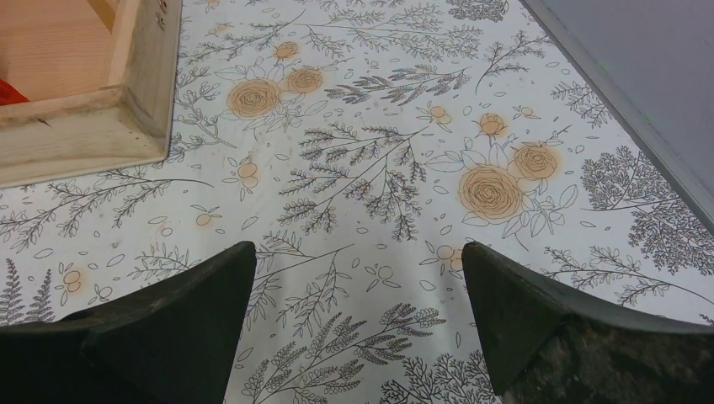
farther from lens, the point at (89, 116) or the point at (527, 363): the point at (89, 116)
the point at (200, 211) camera range: 0.23 meters
the point at (286, 167) rearward offset from the point at (269, 353): 0.05 meters
camera-to-point at (199, 184) distance: 0.24 meters
